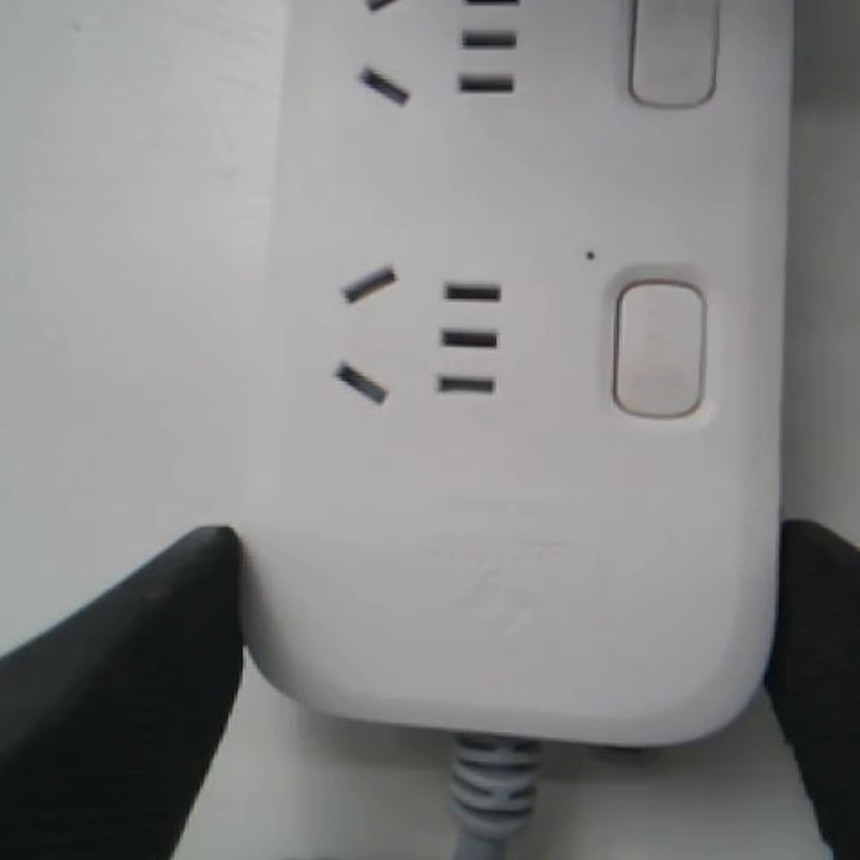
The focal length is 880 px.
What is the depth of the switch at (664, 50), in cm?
11.8
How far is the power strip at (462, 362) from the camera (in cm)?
11.5
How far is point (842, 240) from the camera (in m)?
0.140
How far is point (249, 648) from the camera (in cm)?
10.3
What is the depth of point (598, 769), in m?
0.134
